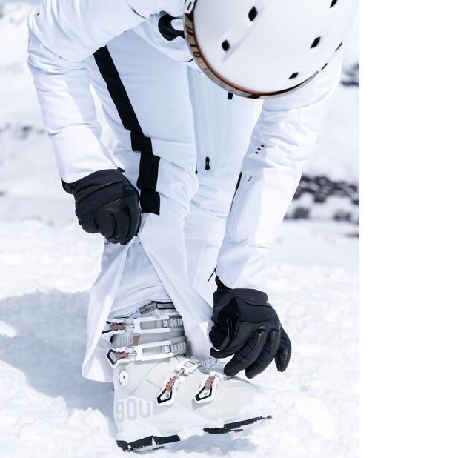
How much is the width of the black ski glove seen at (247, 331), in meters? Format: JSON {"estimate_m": 0.14}
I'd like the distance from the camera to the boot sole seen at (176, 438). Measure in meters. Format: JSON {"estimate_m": 1.80}
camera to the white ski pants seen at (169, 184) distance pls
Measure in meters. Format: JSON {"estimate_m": 1.93}
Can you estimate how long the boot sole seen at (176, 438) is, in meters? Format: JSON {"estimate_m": 0.28}
